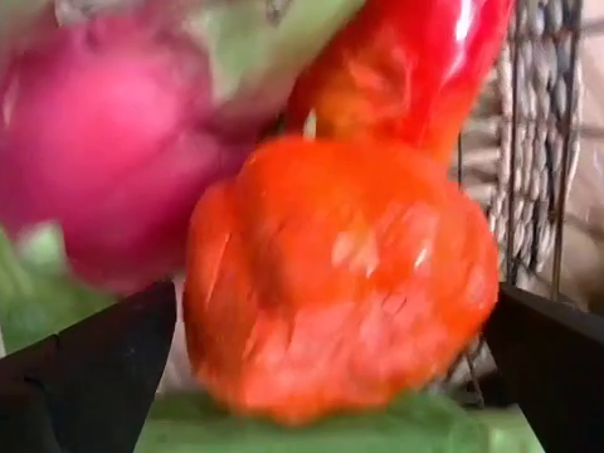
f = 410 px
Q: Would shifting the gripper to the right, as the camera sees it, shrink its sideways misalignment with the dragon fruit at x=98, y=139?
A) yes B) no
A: B
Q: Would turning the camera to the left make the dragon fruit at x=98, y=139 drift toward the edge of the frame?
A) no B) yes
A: A
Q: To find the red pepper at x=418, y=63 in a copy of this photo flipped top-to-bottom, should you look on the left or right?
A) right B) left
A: A
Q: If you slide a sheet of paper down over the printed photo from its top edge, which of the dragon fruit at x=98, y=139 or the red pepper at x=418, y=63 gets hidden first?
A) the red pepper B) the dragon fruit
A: A
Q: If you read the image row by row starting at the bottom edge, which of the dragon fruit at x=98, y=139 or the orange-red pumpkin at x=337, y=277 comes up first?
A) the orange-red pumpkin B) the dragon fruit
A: A
